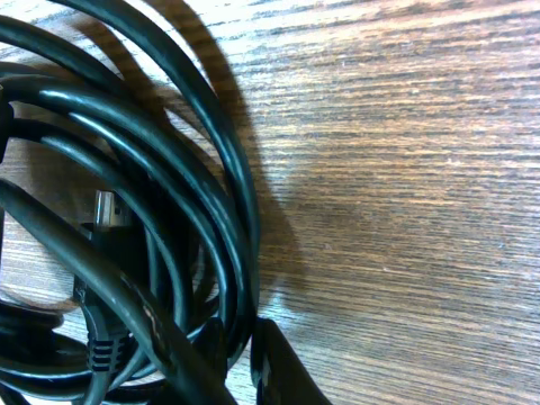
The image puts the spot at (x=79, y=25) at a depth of 9 centimeters.
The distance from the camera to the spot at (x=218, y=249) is 9 centimeters.
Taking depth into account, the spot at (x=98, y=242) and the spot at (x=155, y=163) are 3 centimeters apart.
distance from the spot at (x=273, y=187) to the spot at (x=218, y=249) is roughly 2 centimeters
